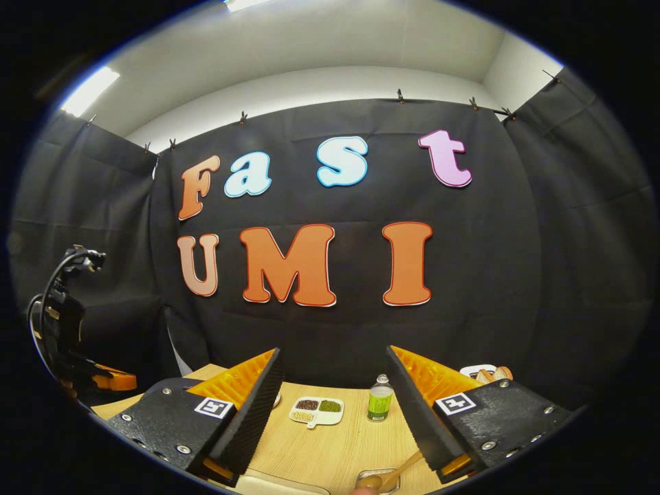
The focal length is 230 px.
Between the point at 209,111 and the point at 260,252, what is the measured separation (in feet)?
3.64

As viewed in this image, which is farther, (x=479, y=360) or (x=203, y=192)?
(x=203, y=192)

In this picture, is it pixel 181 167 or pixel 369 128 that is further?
pixel 181 167

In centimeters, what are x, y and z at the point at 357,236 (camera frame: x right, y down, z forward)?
(9.1, -4.2, 71.5)

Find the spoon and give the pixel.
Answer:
(401, 471)

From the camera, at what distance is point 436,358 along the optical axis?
62.1cm

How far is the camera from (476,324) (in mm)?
604

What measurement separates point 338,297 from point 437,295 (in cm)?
33.4

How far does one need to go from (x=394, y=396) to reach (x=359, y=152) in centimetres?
98.5

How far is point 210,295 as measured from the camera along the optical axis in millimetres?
811

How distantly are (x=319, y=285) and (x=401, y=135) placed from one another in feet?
2.35

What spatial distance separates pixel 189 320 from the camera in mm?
823

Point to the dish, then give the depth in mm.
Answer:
(317, 409), 500 mm

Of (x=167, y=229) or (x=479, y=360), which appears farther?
(x=167, y=229)

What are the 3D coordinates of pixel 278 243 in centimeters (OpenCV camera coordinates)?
(-18.4, -1.8, 76.3)

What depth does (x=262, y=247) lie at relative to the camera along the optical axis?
0.77m

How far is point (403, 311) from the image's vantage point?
66.8 cm

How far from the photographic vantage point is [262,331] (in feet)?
2.49

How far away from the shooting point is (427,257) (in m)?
0.67
